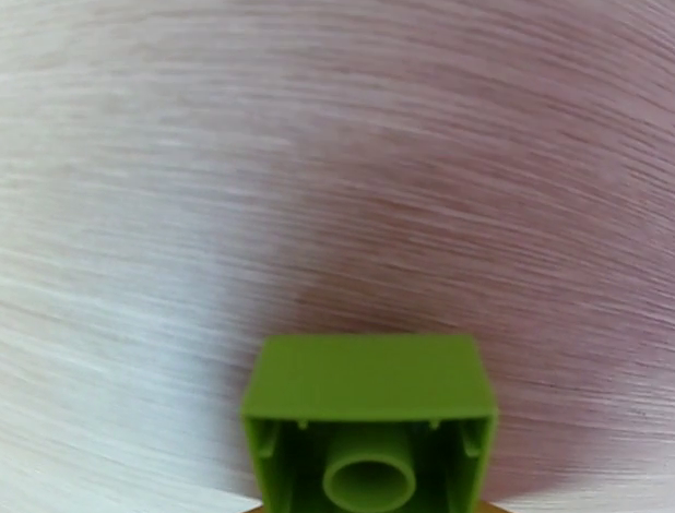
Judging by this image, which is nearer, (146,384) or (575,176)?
(575,176)

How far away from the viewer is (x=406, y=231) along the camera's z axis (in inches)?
2.63

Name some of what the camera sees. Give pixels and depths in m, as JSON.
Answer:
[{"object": "green brick", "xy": [367, 388], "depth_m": 0.056}]

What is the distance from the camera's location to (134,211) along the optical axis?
0.227ft

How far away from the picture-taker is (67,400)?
8.7 cm

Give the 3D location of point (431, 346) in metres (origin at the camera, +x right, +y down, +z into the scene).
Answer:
(0.014, 0.013, 0.065)

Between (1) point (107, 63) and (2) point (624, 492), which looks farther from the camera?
(2) point (624, 492)

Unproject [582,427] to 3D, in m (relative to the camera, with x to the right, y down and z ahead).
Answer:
(0.049, 0.034, 0.078)

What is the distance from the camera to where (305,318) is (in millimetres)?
73

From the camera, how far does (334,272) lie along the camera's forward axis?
70mm

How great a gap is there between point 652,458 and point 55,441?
14.9 cm

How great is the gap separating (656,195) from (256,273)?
66 mm

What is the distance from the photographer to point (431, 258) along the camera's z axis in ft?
0.223

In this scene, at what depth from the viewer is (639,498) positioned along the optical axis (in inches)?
3.38

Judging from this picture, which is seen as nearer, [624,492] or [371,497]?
[371,497]

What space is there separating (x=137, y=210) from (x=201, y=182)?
0.042 ft

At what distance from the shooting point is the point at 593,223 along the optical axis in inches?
2.50

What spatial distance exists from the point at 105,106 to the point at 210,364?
0.048 meters
